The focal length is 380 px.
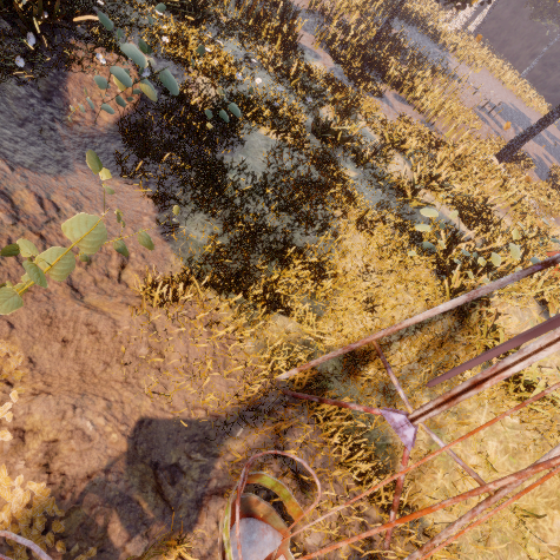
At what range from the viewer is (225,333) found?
600 centimetres

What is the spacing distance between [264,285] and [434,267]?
4995 millimetres

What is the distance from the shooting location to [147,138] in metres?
9.37

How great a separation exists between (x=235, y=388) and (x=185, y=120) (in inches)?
290

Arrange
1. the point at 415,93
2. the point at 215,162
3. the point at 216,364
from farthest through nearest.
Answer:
the point at 415,93 > the point at 215,162 > the point at 216,364

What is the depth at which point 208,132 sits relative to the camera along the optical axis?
10.6 metres

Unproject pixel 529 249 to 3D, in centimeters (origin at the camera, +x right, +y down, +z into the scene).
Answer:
(915, -110, 1447)

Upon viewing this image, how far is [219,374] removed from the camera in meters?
5.66

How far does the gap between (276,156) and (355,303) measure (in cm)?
554

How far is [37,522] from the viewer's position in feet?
13.1

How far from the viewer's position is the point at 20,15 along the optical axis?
25.3 ft

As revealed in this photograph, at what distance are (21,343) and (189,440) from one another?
275cm

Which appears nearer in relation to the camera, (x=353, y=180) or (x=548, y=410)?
(x=548, y=410)

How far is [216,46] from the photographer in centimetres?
1397

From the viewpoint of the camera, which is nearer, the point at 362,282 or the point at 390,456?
the point at 390,456

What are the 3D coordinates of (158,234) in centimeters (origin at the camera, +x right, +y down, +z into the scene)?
(-260, -97, 795)

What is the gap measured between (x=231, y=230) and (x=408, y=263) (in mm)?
4987

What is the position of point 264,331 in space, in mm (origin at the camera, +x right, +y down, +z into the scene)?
(-287, 934, 6713)

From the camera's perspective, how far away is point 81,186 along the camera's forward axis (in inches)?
293

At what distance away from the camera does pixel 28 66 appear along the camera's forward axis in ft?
26.3

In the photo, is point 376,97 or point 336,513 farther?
point 376,97

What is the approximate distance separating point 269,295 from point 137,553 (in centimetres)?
456

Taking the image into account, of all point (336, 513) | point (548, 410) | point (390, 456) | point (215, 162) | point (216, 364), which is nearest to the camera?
point (336, 513)
